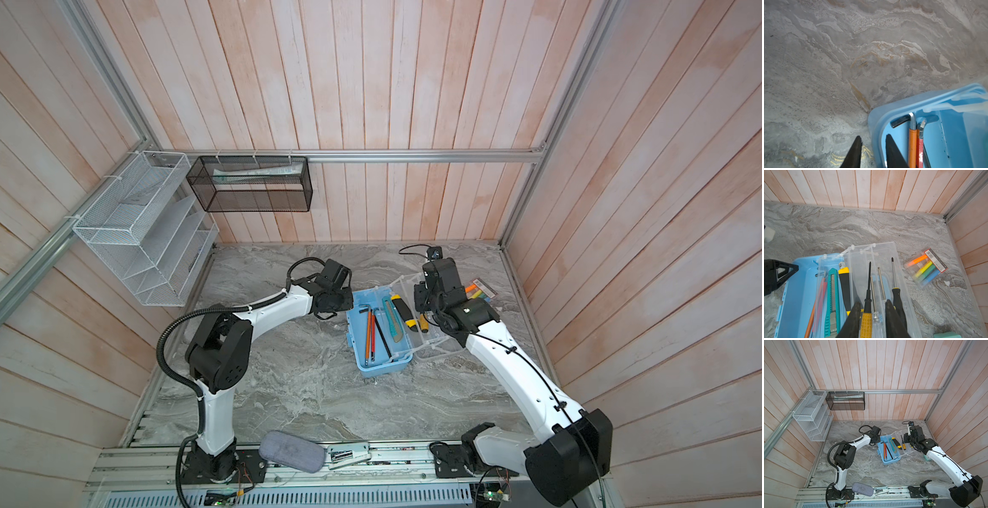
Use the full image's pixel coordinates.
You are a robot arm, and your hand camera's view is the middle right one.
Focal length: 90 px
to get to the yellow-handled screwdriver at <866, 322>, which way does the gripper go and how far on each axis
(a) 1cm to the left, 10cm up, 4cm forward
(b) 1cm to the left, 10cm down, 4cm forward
b
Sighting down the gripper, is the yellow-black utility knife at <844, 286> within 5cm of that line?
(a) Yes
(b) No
b
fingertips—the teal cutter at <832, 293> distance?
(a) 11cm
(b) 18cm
b
